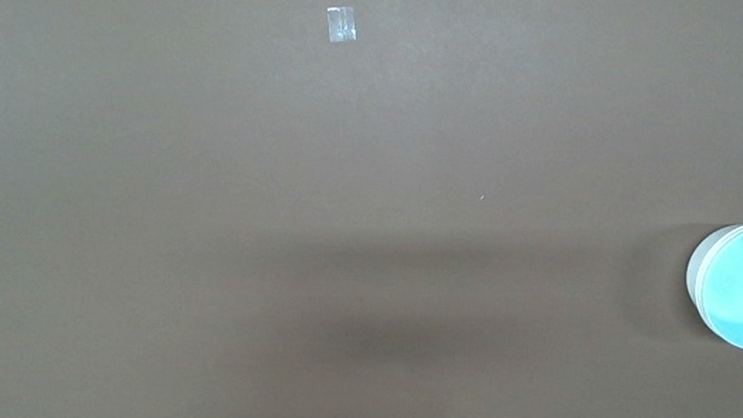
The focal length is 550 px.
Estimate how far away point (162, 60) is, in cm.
51.8
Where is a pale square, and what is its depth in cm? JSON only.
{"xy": [342, 24], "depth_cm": 50.7}
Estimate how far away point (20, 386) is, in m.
0.597
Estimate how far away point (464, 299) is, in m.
0.562
